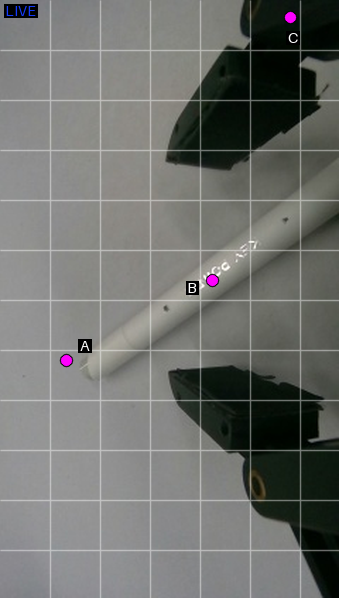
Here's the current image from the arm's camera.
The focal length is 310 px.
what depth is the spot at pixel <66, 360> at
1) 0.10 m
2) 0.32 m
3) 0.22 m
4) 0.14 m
4
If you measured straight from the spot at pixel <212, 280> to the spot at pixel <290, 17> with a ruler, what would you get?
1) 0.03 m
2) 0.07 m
2
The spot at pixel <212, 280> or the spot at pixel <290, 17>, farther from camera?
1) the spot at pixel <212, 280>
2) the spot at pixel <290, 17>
1
